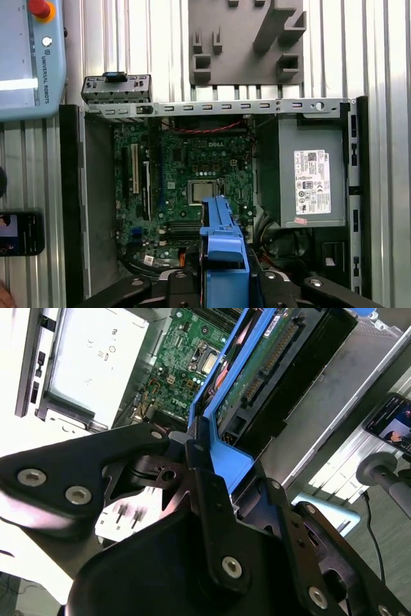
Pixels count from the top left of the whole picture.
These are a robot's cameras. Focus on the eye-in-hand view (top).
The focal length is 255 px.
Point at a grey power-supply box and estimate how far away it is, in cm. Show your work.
Location: (311, 179)
Opposite edges: (306, 118), (310, 226)
Span in pixels = sqrt((310 - 306)^2 + (226 - 118)^2) = 108 px
Actual span: about 13.2 cm
Distance = focal length * actual span / span in pixels = 255 * 13.2 / 108 = 31.2 cm
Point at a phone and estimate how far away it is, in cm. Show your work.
Location: (19, 234)
Opposite edges: (22, 211), (22, 255)
Span in pixels = 255 - 211 = 44 px
Actual span: about 8.1 cm
Distance = focal length * actual span / span in pixels = 255 * 8.1 / 44 = 46.9 cm
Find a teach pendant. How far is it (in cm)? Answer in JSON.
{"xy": [28, 58], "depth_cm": 42.5}
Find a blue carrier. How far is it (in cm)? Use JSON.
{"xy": [222, 240], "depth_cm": 12.9}
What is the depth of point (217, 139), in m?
0.446
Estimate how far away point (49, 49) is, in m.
0.420
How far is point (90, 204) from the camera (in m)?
0.314
